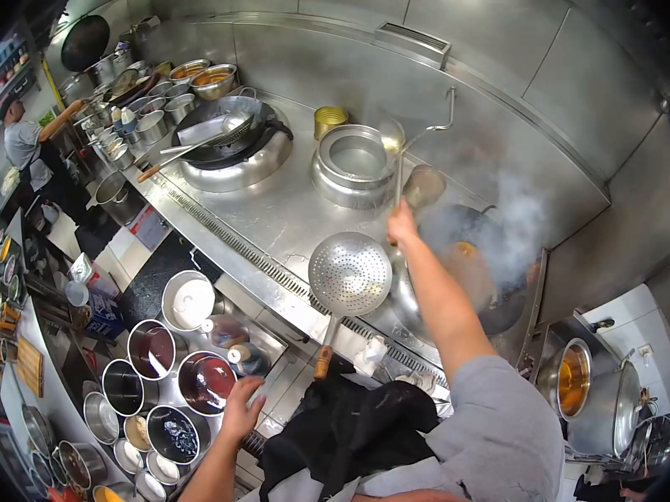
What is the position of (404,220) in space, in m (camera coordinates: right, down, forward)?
(0.158, -0.069, 0.564)

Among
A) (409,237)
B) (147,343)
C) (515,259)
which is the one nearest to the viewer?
(409,237)

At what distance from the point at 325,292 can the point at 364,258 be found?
0.17m

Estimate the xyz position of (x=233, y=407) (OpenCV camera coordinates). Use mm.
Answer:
(-197, 302, 401)

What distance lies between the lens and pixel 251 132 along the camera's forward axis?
1.02m

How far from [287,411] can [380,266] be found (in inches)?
41.62

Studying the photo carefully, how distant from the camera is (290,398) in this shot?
1.29 metres

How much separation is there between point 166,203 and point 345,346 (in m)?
0.85

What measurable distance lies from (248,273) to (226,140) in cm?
53.7

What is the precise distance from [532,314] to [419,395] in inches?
31.67

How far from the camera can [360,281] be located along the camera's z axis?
0.81m

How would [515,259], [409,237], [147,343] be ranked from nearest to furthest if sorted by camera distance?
[409,237] < [147,343] < [515,259]

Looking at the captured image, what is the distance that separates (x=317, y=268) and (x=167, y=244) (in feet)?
4.85

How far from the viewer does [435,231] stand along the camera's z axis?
31.39 inches

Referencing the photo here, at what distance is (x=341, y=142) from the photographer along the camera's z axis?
3.245 ft

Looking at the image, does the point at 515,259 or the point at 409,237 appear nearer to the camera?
the point at 409,237

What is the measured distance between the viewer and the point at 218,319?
0.56m

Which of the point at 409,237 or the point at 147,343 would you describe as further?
the point at 147,343

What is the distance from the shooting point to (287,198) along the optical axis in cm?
98.6

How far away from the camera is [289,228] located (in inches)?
37.10

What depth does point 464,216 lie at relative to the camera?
816mm

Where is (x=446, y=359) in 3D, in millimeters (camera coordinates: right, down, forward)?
(174, 169, 348)
